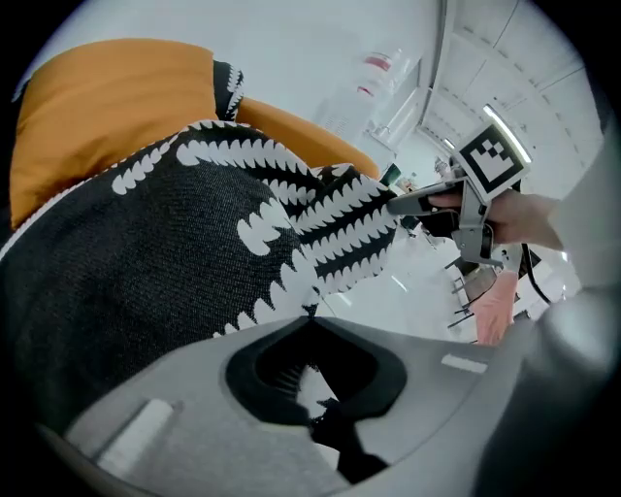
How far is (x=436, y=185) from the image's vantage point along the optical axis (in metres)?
0.136

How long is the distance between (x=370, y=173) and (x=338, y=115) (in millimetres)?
844

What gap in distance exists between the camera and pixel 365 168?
0.343m

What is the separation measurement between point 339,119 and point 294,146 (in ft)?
2.508

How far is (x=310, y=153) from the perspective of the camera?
369 mm

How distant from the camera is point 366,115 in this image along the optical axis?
0.723 m

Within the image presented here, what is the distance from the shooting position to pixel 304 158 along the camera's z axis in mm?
377

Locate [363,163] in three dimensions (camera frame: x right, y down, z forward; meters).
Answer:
(0.139, -0.219, 0.344)

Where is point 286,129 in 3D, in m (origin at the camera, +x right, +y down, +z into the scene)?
(-0.070, -0.346, 0.363)

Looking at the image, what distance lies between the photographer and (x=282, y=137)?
37.5cm

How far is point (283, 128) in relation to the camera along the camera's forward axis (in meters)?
0.364

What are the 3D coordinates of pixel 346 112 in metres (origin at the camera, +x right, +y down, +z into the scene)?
(0.245, -0.907, 0.766)

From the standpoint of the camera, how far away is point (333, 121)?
832mm

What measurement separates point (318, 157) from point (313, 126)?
0.120 metres

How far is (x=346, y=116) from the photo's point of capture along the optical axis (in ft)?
2.566
